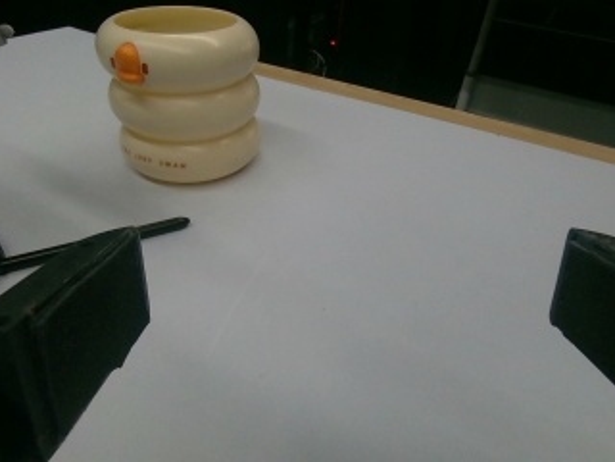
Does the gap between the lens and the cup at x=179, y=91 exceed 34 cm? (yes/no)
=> no
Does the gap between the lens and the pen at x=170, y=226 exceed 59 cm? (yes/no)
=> no
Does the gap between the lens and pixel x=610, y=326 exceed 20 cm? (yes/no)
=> no
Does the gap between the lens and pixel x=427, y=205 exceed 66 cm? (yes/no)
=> no
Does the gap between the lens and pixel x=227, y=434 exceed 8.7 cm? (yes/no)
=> yes
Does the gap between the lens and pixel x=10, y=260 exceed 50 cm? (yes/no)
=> no
